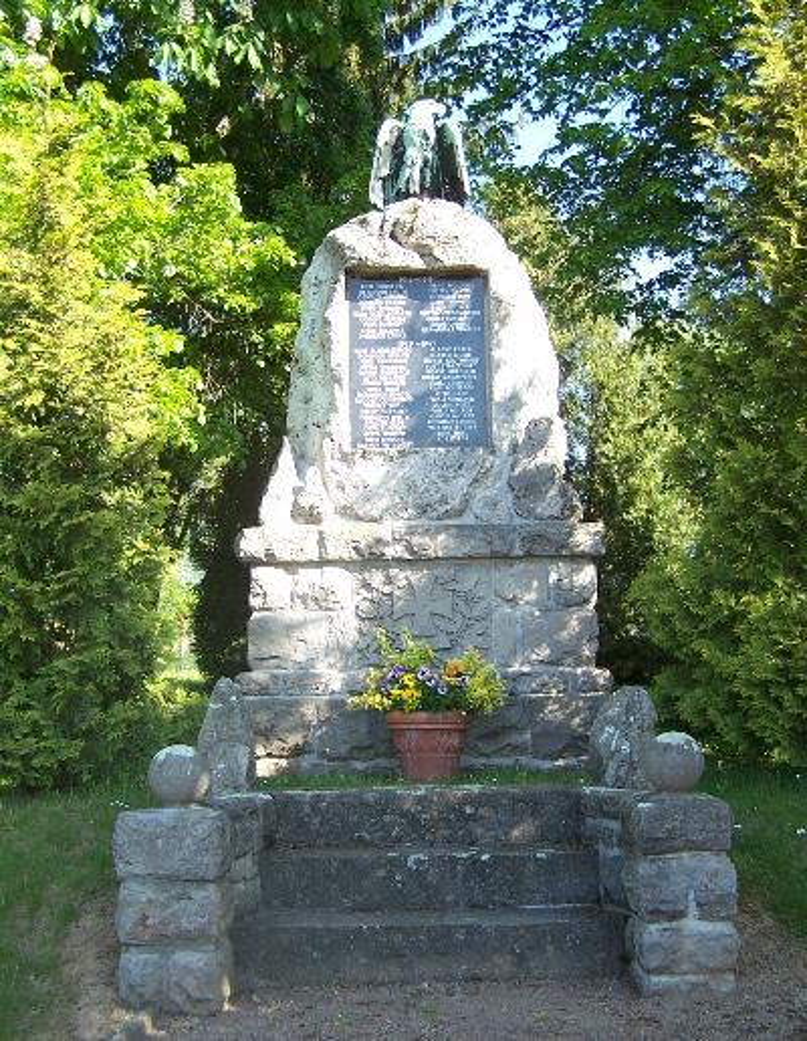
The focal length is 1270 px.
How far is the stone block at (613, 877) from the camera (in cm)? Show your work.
Edge pixels: (610, 846), (612, 907)
True span ≈ 28.3 cm
Span in pixels = √((612 - 610)² + (907 - 846)²) = 61 px
Depth = focal length × true span / span in pixels = 1270 × 28.3 / 61 = 589.2 cm
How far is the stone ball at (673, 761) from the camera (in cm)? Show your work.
Edge pixels: (641, 761), (704, 761)
True span ≈ 27.1 cm
Span in pixels = 704 - 641 = 63 px
Depth = focal length × true span / span in pixels = 1270 × 27.1 / 63 = 546.3 cm
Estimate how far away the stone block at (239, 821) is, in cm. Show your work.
Edge pixels: (232, 793), (252, 854)
True span ≈ 30.0 cm
Span in pixels = √((252 - 232)² + (854 - 793)²) = 64 px
Depth = focal length × true span / span in pixels = 1270 × 30.0 / 64 = 595.3 cm
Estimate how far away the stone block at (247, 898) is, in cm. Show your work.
Edge pixels: (243, 880), (243, 917)
True span ≈ 17.3 cm
Span in pixels = 917 - 880 = 37 px
Depth = focal length × true span / span in pixels = 1270 × 17.3 / 37 = 593.8 cm
